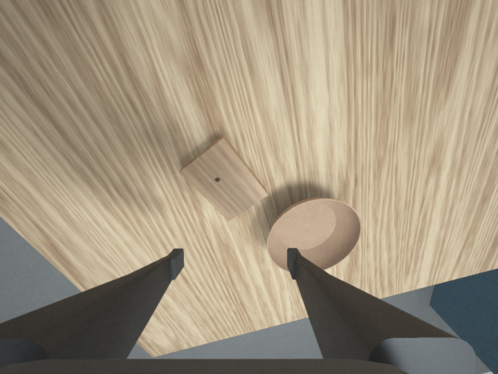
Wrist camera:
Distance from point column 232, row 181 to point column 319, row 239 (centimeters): 11.4 cm
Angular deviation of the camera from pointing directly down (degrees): 27 degrees
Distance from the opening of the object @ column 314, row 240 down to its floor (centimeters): 1.9 cm
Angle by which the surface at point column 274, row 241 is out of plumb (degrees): 43 degrees
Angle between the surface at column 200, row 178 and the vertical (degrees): 90 degrees
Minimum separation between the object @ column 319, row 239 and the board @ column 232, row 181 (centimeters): 1.9 cm
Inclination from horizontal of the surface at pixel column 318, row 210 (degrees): 0 degrees
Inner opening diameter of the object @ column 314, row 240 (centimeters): 8.5 cm
